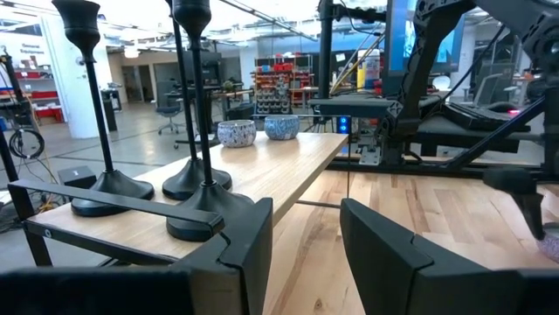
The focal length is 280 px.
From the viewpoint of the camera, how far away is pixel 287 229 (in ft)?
1.682

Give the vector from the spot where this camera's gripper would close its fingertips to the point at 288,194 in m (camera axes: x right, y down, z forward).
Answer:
(-0.003, 0.017, 0.190)

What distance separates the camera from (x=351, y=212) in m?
0.093

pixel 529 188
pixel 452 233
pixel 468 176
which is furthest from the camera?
pixel 468 176

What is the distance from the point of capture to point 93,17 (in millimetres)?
241

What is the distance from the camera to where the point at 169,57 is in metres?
4.285

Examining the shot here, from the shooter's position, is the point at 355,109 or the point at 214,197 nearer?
the point at 214,197

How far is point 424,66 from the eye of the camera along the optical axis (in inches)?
23.44

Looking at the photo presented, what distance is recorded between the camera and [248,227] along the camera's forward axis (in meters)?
0.078

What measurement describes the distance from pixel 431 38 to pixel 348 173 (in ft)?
1.212

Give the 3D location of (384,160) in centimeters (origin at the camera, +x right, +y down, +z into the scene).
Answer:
(29.1, 0.0, 79.9)

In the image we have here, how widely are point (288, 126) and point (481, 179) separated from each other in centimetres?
55.6

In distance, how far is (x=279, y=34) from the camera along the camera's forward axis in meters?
3.994

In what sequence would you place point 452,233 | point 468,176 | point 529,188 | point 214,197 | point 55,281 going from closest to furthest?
point 55,281
point 214,197
point 529,188
point 452,233
point 468,176

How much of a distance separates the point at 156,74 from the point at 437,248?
4884 millimetres

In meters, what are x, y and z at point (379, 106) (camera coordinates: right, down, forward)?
(0.252, -0.140, 0.728)

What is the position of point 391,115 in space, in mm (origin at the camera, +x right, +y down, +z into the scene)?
(268, -111, 688)

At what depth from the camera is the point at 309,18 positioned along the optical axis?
3927 millimetres

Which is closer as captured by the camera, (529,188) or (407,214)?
(529,188)

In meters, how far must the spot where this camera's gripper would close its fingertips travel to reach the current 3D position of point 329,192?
0.583

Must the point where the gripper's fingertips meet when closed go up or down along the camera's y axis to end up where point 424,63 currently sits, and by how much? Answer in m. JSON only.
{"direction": "up", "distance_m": 0.223}

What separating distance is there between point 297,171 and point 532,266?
0.362 meters

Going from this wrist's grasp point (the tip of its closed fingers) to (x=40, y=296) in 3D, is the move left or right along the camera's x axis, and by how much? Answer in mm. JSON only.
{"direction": "left", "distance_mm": 41}

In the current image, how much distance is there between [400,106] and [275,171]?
43.2 cm

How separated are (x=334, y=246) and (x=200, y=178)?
254 millimetres

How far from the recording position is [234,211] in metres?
0.236

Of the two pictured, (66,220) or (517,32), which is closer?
(66,220)
